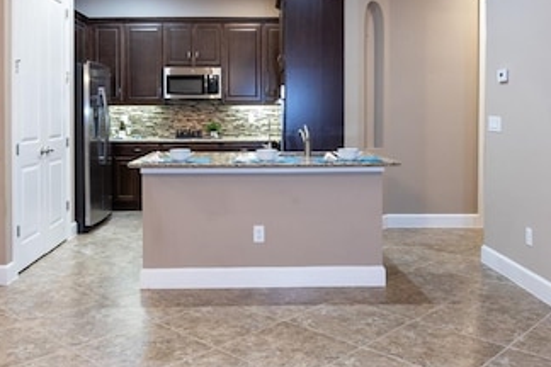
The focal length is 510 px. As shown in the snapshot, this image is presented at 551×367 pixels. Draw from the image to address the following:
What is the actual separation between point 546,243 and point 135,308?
270cm

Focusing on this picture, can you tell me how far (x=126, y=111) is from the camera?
6.78 m

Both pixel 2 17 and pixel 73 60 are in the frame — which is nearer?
pixel 2 17

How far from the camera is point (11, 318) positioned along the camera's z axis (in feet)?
10.2

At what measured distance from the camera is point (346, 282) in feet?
12.4

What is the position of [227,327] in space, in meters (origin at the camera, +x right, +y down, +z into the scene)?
(-0.29, 0.81, 3.04)

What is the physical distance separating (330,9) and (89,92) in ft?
8.76

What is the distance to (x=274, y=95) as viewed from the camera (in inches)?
258

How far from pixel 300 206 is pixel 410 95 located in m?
2.43

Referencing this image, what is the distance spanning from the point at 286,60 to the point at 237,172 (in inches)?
79.5

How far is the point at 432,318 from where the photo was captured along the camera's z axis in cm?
323

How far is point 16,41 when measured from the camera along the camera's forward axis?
3.66 meters

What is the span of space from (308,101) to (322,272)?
2.09 m

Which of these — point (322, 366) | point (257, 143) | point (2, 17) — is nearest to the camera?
point (322, 366)

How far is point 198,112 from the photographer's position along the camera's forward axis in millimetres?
6859

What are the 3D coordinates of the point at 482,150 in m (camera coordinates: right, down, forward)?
(2.19, -0.38, 5.51)

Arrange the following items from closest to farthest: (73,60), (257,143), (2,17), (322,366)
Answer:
(322,366)
(2,17)
(73,60)
(257,143)

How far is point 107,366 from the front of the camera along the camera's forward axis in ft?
8.45

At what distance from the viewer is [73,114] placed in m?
4.95

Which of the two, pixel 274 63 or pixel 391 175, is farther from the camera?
pixel 274 63

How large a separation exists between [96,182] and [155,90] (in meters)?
1.58

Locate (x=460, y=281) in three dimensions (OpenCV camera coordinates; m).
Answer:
(1.35, 0.70, 3.92)

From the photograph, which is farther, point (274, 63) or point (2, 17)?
point (274, 63)
